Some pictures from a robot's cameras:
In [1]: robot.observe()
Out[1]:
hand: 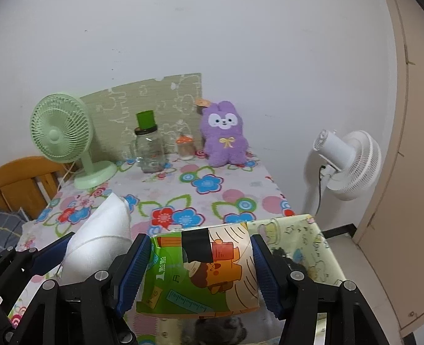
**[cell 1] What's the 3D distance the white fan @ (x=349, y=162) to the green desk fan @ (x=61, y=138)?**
About 92.9 cm.

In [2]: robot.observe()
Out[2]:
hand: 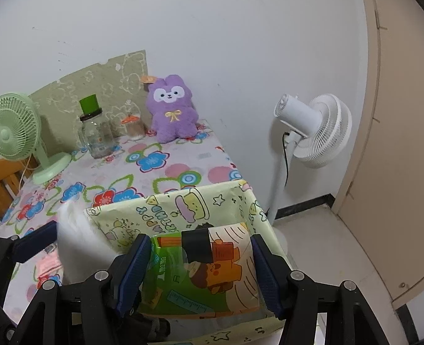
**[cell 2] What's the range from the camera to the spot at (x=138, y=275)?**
About 8.3 cm.

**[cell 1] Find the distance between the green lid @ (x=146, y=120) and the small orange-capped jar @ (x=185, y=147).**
About 16.0 cm.

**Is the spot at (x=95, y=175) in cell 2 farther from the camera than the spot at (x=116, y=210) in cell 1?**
Yep.

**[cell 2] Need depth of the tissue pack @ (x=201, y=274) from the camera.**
About 9.3 cm.

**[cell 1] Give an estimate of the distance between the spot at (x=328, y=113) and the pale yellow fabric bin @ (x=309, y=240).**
About 69.0 cm.

